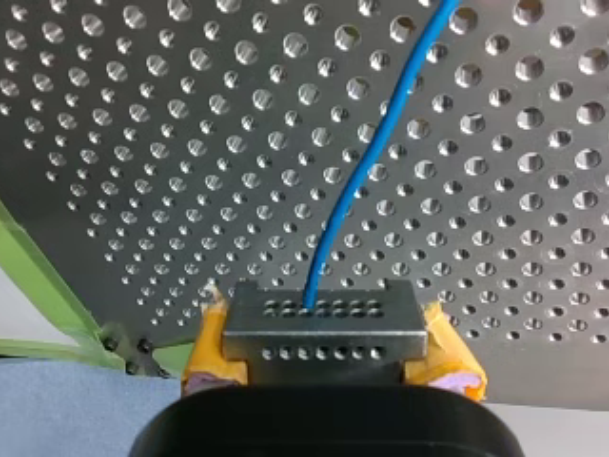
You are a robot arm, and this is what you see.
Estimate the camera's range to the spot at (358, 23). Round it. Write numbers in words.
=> Twenty centimetres
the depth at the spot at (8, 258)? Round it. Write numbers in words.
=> Thirty-seven centimetres
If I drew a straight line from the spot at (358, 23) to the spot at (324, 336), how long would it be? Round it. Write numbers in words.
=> Thirteen centimetres
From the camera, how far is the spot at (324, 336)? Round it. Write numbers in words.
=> Eleven centimetres
